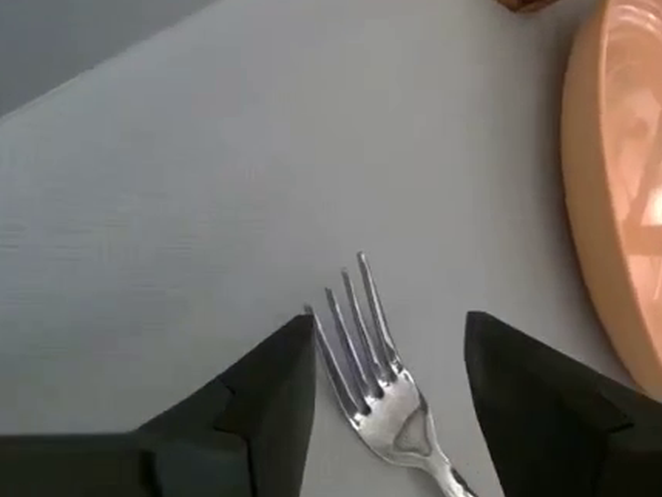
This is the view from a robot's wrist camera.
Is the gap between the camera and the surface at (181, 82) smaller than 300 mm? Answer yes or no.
Yes.
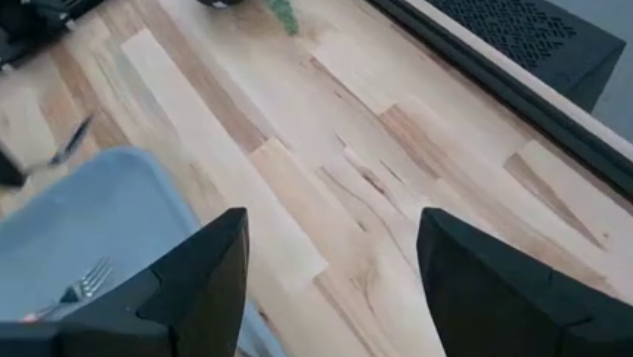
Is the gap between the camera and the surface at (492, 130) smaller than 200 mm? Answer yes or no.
No.
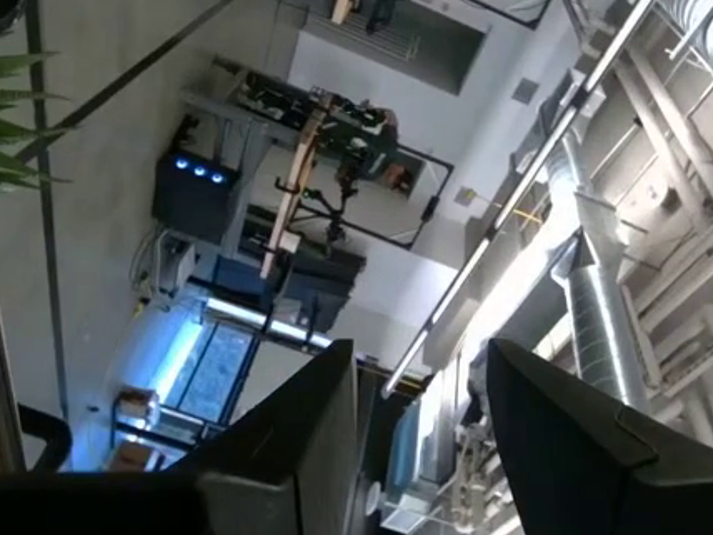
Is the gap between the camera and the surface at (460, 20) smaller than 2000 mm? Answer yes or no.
No.
